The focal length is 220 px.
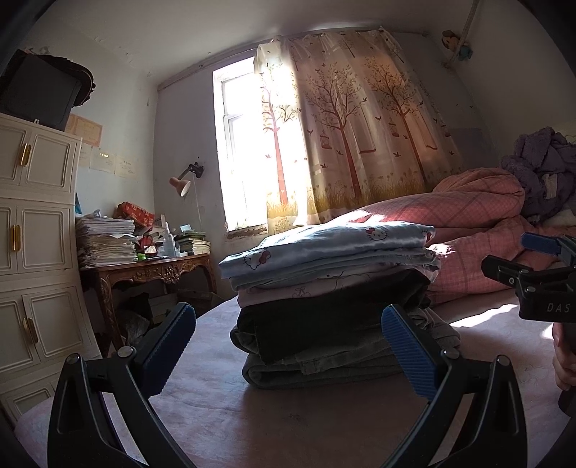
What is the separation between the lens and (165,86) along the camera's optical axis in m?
1.656

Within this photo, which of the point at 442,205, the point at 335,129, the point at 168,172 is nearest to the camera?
the point at 442,205

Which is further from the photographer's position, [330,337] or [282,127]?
[282,127]

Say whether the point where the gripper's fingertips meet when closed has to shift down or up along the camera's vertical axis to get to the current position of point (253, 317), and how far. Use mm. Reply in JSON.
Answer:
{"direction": "down", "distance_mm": 57}

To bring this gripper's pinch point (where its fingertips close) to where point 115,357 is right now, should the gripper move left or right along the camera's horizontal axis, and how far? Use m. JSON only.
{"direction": "left", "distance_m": 0.063}

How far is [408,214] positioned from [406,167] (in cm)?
89.9

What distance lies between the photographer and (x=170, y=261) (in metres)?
1.045

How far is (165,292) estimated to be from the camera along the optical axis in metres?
1.374

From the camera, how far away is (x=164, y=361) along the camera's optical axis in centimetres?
7.0

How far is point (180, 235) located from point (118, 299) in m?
0.629

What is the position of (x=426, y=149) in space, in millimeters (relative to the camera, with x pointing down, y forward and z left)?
(-628, 1226, -967)

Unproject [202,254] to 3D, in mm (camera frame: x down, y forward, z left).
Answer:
(93, 1397, 562)

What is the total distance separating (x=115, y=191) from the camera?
1.218 meters

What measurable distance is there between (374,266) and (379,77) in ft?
5.488

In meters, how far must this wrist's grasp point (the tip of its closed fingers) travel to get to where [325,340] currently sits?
0.133

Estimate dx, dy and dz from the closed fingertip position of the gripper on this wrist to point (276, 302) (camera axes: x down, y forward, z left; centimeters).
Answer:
(3.8, 12.3, 1.2)

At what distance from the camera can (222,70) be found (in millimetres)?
1579

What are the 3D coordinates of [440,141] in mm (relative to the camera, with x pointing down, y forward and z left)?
(-720, 1208, -1114)

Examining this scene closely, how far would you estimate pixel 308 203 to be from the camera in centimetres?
131.9

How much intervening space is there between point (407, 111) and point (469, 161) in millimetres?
620

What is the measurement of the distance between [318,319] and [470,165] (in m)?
1.795

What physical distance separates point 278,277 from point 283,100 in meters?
1.482

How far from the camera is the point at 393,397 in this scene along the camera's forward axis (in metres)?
0.176

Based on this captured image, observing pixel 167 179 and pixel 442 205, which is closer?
pixel 442 205

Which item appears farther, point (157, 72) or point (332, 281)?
point (157, 72)

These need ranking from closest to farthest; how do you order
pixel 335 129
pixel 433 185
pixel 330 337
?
pixel 330 337 < pixel 433 185 < pixel 335 129

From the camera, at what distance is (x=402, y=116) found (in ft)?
4.102
